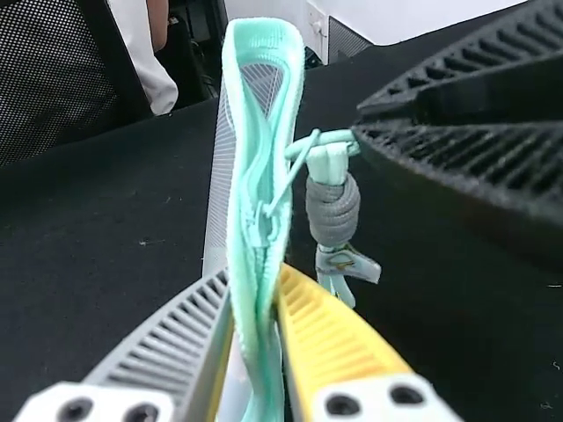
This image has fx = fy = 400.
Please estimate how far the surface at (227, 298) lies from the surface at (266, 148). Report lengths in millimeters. Roughly 49 millimeters
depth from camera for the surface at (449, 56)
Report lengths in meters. Roughly 0.105 meters
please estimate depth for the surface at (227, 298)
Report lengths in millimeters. Roughly 117 millimeters
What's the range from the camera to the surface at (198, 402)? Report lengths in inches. Roughly 3.5 inches
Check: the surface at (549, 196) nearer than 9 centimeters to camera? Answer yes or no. Yes
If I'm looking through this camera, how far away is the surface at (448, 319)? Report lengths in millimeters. Roughly 267 millimeters
